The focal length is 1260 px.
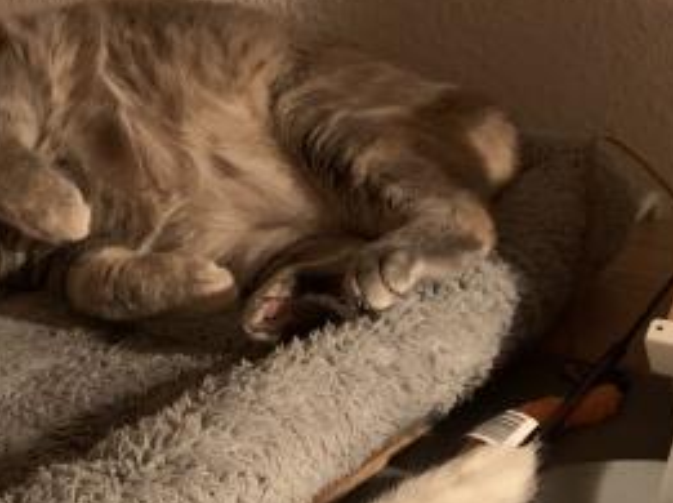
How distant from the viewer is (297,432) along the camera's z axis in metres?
0.73

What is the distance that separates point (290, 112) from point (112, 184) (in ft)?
0.59

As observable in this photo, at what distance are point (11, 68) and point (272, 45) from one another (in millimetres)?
241

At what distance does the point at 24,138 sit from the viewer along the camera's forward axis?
1135 millimetres

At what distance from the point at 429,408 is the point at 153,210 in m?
0.41

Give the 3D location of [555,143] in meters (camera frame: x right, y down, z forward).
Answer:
(0.19, -0.09, 1.11)

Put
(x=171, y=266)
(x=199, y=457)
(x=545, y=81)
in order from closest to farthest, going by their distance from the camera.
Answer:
(x=199, y=457), (x=171, y=266), (x=545, y=81)

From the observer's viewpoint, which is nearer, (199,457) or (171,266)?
(199,457)

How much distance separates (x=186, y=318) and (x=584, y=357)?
313 millimetres

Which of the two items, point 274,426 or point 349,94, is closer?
point 274,426

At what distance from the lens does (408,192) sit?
40.2 inches

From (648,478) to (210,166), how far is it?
21.3 inches

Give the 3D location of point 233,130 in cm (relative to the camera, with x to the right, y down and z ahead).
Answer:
(-10, -11, 116)

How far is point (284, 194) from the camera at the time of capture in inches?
44.8

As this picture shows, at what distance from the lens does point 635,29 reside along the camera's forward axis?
1.15 m

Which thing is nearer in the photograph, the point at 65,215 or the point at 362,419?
the point at 362,419

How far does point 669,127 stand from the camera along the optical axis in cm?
116

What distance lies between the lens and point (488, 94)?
4.04 ft

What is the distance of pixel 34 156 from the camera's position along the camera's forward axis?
44.1 inches

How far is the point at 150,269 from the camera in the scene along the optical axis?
1.01 meters

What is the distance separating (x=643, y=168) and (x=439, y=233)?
0.29 m

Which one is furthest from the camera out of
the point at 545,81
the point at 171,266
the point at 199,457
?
the point at 545,81

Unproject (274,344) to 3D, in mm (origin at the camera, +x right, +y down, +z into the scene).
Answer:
(-45, 67, 911)
